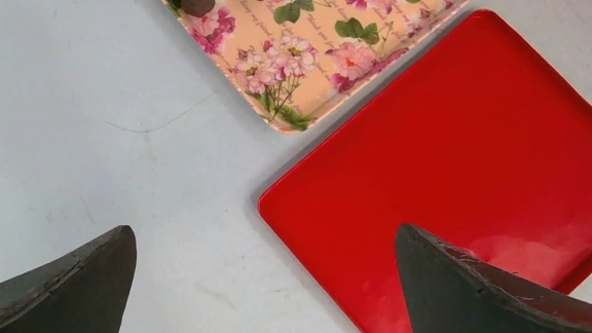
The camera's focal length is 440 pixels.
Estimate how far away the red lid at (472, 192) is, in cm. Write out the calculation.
Real span ≈ 25.0 cm
Endpoints: (341, 308), (582, 97)
Apparent span = √((582 - 341)² + (308 - 97)²) = 320 px
Depth = focal length × real span / apparent span = 440 × 25.0 / 320 = 34.4 cm
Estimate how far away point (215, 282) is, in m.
0.335
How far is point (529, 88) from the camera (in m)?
0.349
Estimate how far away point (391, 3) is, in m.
0.364
